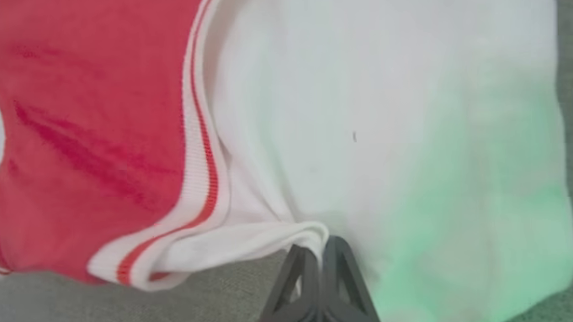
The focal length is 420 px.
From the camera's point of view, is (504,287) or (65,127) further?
(65,127)

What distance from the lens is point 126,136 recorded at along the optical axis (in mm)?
152

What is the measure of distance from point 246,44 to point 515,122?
0.081m

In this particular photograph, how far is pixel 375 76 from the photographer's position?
0.118m

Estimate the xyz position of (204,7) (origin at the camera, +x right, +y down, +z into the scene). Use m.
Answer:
(-0.026, -0.048, 0.135)

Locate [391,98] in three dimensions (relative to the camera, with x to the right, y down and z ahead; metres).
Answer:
(0.029, -0.017, 0.115)

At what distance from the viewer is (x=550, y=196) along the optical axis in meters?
0.099

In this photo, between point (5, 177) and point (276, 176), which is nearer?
point (276, 176)

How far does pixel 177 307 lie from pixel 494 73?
0.127m

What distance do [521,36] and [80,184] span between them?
5.83 inches

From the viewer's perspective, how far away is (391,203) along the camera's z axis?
0.111m

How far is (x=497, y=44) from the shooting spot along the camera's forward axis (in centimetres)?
10.4

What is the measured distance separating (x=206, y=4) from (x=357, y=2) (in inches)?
1.89

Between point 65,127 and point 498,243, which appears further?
point 65,127

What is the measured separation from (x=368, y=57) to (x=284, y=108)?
1.15 inches

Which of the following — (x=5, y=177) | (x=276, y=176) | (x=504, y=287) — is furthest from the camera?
(x=5, y=177)

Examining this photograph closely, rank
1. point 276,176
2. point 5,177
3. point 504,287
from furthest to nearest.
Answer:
point 5,177
point 276,176
point 504,287

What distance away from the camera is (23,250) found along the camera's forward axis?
0.153 meters

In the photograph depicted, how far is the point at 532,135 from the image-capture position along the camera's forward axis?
0.102 meters

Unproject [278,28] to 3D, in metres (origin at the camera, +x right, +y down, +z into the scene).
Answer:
(-0.003, -0.041, 0.130)

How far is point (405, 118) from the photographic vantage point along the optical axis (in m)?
0.113

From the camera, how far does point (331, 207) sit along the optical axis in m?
0.119

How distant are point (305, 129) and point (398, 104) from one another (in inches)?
1.12
